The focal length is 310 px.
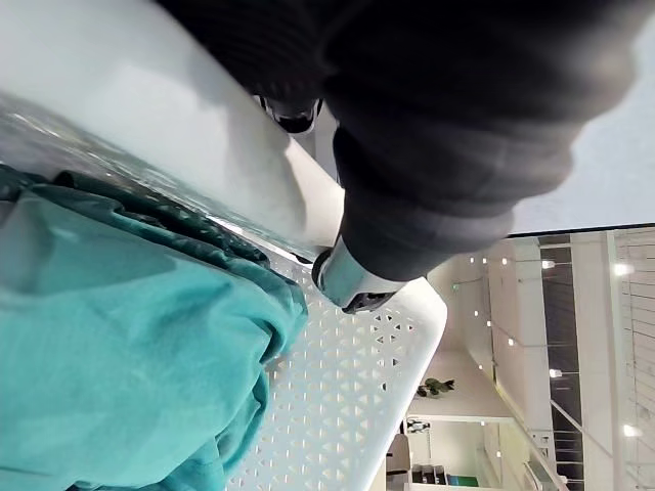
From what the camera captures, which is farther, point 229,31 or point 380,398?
point 380,398

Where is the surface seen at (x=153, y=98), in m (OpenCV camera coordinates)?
(-0.037, -0.032, 0.062)

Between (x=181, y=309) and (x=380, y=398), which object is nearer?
(x=181, y=309)

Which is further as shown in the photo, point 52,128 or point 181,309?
point 181,309

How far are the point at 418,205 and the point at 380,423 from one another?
0.21 m

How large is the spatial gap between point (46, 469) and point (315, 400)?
17.0cm

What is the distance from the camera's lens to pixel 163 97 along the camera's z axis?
63 millimetres

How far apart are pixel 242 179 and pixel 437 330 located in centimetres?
18.3

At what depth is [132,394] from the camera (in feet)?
0.37

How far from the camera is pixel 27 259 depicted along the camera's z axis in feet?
0.31

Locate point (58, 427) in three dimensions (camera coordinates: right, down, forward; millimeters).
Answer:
(-85, 53, 94)

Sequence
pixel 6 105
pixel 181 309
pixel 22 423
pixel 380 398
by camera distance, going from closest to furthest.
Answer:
pixel 6 105
pixel 22 423
pixel 181 309
pixel 380 398

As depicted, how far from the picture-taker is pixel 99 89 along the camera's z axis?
2.27 inches

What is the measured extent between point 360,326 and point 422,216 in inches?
7.30

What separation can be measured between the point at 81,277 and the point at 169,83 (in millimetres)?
79

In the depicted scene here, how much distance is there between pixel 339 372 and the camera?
0.24m

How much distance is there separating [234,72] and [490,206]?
0.06 meters

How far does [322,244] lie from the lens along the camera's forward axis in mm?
108

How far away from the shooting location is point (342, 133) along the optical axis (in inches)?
2.58

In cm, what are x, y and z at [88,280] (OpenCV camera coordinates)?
(-8.4, 0.9, 10.5)

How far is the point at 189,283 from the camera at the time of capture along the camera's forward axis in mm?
127

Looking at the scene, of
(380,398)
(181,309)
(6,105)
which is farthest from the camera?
(380,398)

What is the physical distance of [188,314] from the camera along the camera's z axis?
0.422ft
